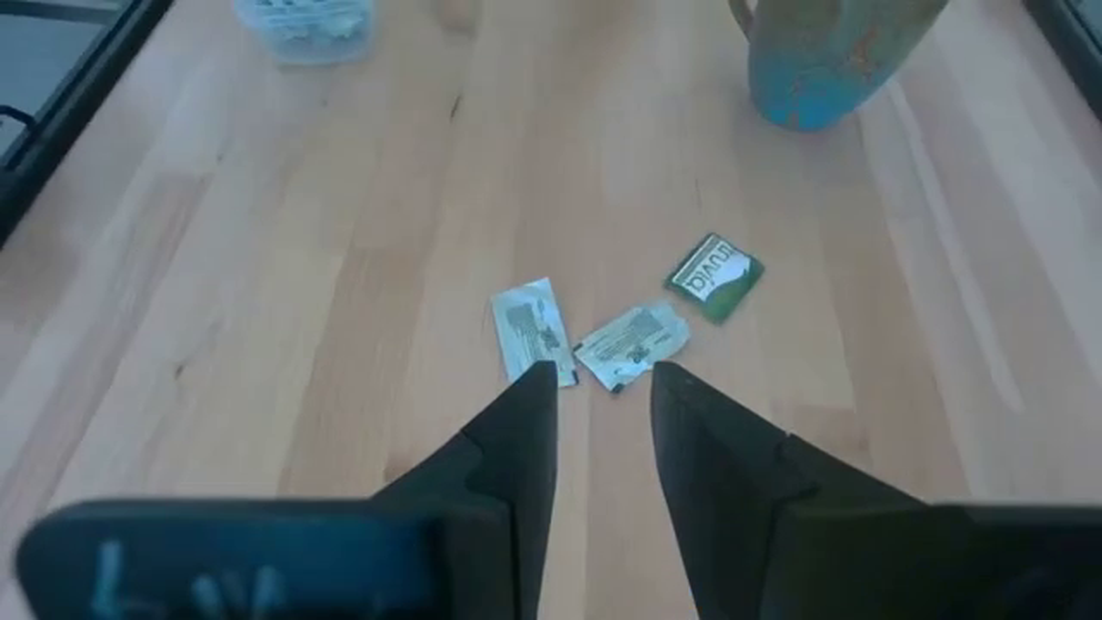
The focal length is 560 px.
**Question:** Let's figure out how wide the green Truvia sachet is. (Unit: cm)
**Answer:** 4.0 centimetres

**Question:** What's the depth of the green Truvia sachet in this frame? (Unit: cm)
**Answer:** 32.2 centimetres

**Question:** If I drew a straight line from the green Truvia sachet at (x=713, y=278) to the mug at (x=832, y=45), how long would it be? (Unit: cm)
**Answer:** 15.6 centimetres

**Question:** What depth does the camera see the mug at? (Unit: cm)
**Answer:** 32.7 centimetres

